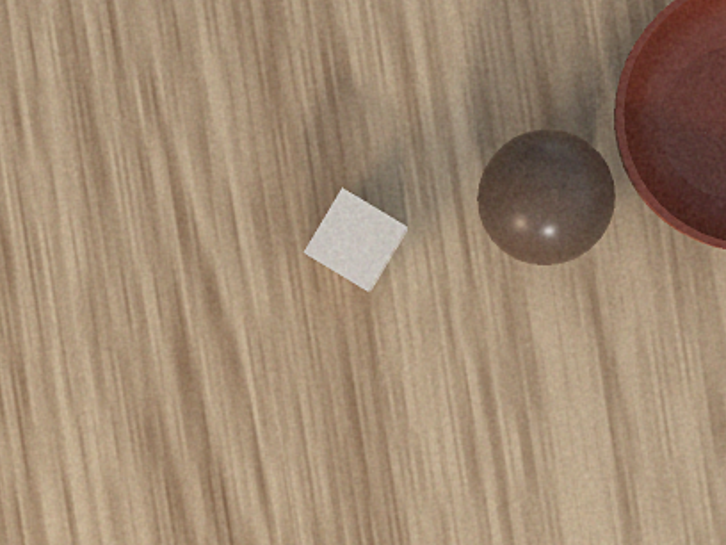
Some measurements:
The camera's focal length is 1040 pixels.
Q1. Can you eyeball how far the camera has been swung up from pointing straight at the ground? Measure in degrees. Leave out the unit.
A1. 3

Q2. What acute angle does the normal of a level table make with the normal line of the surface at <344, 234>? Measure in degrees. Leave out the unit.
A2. 0

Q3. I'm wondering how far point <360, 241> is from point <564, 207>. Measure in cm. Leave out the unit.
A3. 8.6

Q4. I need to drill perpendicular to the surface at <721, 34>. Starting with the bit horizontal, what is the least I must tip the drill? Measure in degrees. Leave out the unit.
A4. 61

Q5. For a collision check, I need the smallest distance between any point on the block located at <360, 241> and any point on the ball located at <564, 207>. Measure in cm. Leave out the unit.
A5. 3.1

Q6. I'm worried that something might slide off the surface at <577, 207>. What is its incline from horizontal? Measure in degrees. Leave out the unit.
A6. 24

